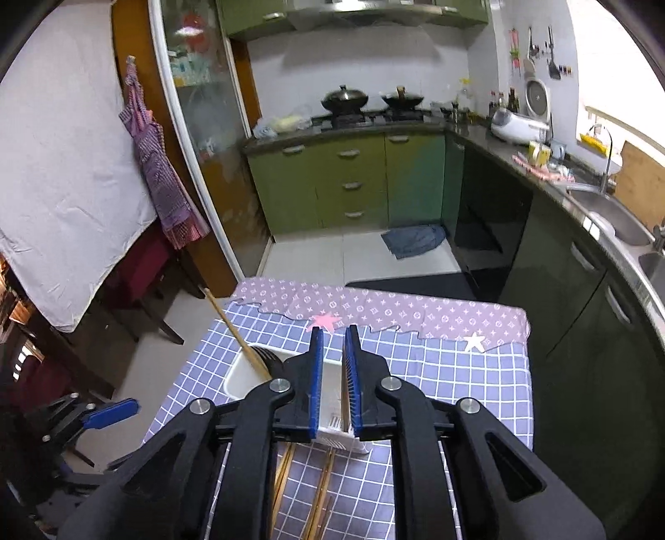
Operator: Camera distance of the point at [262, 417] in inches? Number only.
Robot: 2.5
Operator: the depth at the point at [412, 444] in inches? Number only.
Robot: 2.1
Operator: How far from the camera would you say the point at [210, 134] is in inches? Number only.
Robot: 43.4
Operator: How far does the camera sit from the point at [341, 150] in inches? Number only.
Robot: 57.1
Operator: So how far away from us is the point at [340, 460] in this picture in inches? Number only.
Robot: 10.8
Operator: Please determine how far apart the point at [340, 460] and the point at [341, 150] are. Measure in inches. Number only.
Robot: 61.1
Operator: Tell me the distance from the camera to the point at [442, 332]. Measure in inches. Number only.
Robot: 15.7
